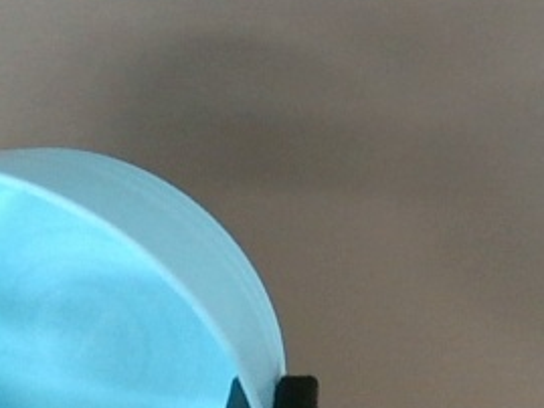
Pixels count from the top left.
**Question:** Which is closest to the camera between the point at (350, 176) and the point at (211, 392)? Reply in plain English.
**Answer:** Going with the point at (211, 392).

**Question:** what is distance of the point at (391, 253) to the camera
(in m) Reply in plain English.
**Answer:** Roughly 0.330 m.

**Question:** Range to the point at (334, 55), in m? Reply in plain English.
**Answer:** Looks like 0.307 m.

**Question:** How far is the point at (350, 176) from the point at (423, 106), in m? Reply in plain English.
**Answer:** That's roughly 0.044 m.

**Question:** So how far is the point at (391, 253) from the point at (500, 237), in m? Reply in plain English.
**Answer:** It comes to 0.046 m.

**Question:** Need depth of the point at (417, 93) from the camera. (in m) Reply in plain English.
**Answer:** About 0.301 m.

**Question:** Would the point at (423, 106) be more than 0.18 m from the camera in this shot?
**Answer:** yes

